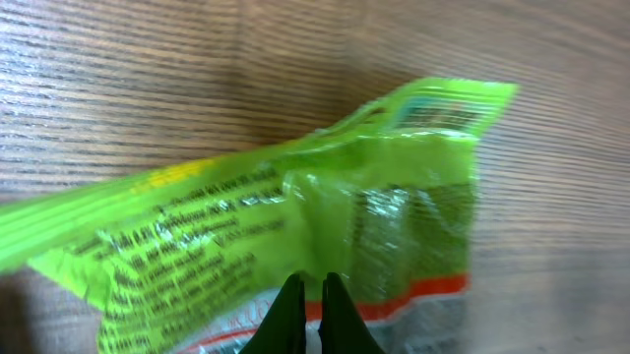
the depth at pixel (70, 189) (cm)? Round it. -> 9 centimetres
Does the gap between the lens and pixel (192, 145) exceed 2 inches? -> Yes
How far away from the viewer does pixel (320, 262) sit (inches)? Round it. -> 5 inches
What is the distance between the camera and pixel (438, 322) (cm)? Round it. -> 16 centimetres
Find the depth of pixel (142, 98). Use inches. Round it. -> 4 inches
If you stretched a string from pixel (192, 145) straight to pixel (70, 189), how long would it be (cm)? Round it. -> 3 centimetres
